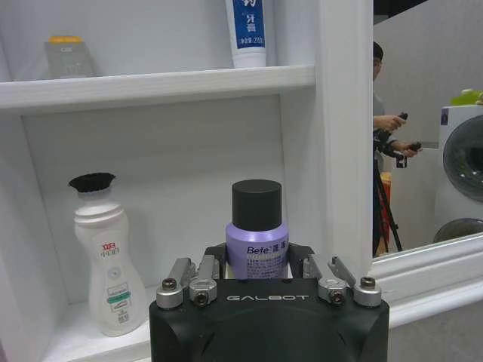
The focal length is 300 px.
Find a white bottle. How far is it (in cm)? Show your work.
Location: (104, 265)
Endpoints: (92, 173), (124, 333)
Span in the image = sqrt((124 - 92)^2 + (333 - 173)^2) = 163 px
Actual span ≈ 14.6 cm
Distance = focal length * actual span / span in the image = 300 * 14.6 / 163 = 26.9 cm
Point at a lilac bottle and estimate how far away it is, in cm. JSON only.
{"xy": [256, 240], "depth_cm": 17.6}
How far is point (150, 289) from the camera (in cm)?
33.5
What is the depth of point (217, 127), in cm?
33.0
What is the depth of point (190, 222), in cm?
34.3
